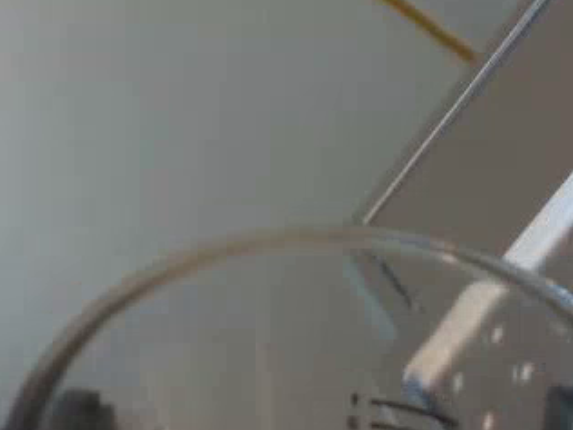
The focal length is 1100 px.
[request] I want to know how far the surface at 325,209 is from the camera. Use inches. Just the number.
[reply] 41.2
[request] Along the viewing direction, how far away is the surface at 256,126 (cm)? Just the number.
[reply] 98.2
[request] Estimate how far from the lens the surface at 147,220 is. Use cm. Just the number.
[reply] 99.7
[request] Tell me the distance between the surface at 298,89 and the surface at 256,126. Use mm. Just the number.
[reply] 49
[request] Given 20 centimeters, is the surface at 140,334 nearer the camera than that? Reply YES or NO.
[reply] YES
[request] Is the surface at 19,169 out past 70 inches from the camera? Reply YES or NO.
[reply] NO
